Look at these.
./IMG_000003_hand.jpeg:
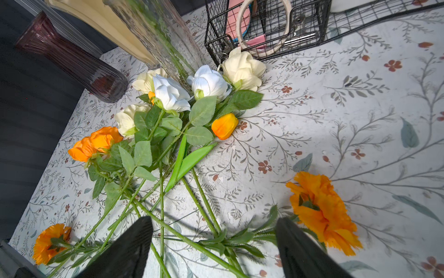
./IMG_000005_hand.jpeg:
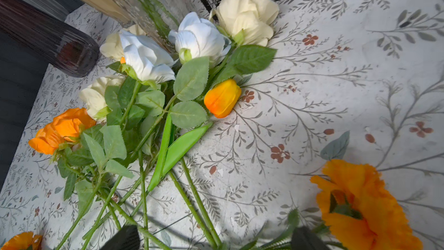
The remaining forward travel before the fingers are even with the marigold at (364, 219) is 2.4 cm.
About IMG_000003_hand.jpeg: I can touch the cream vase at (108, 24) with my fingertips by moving 20.0 cm to the left, 13.1 cm up and 27.8 cm forward.
